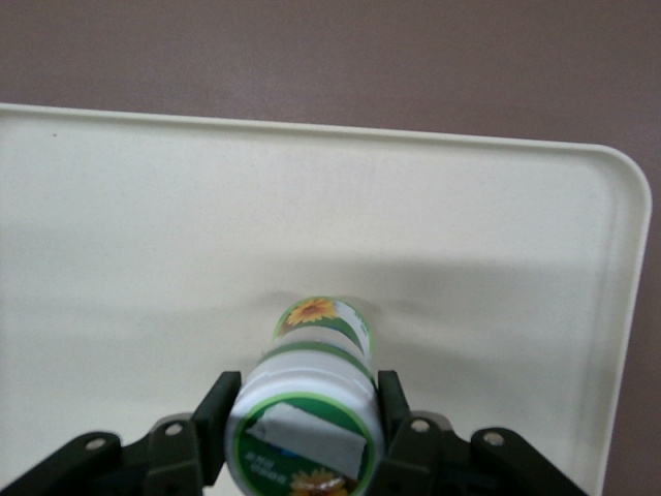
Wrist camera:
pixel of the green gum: (308, 413)
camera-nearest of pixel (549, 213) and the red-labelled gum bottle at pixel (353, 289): not in view
